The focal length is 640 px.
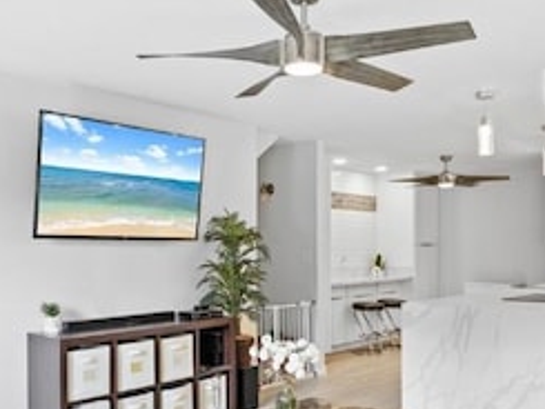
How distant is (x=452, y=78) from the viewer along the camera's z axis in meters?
4.10

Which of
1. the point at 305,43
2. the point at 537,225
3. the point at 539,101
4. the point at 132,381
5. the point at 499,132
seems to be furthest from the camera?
the point at 537,225

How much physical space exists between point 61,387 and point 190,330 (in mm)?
999

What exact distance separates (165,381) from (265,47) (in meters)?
2.51

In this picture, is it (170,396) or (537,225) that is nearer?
(170,396)

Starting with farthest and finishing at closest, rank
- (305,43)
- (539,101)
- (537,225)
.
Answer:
(537,225), (539,101), (305,43)

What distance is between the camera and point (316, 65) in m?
2.49

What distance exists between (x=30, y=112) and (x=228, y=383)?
2310 millimetres

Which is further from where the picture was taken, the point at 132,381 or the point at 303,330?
the point at 303,330

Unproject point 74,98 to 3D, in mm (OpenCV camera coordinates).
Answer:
(-1304, -678, 4234)

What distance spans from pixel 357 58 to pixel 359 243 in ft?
21.1

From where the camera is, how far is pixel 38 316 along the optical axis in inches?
158

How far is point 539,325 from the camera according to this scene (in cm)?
389

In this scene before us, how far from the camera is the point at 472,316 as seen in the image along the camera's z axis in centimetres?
418

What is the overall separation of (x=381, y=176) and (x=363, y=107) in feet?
14.0

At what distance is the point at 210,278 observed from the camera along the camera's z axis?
5000 millimetres

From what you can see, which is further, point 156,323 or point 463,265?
point 463,265

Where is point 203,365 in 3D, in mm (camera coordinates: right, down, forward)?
(-509, 1188, 4568)

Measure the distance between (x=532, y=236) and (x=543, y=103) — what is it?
12.7ft

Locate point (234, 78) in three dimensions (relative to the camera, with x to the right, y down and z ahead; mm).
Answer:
(-241, -764, 4038)

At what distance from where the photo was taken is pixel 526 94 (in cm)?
451

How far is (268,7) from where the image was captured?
2221 millimetres

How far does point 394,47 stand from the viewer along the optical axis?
7.99 ft
